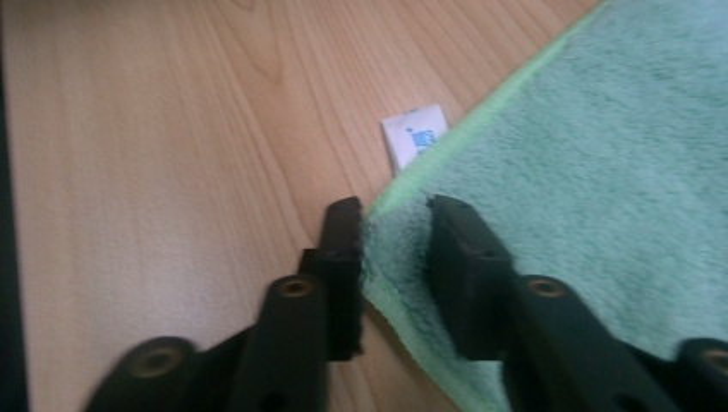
camera distance: the green cloth at (586, 213) less than the wooden worktop at (157, 155)? Format: JSON
Answer: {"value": true}
is the surface at (596, 246) further away than 0.052 meters from cam
Format: JSON
Answer: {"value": true}
Figure out whether the surface at (505, 81) or the surface at (428, 395) is nearer the camera. Format: JSON
Answer: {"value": "surface at (428, 395)"}
how far away is the surface at (495, 347) from the camera in this shot
Report lengths in m. Format: JSON
Answer: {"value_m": 0.075}
Tell me how far it is between the green cloth at (586, 213) and the wooden worktop at (157, 155). Report lengths in m. Format: JSON
Answer: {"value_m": 0.137}
